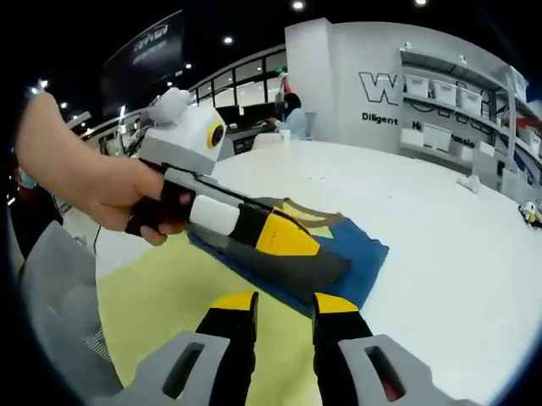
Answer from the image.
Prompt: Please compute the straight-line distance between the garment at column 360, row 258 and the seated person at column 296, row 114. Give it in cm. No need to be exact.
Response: 215

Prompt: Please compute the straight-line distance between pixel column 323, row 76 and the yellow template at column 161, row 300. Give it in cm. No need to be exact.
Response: 278

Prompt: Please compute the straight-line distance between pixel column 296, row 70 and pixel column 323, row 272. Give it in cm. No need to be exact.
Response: 290

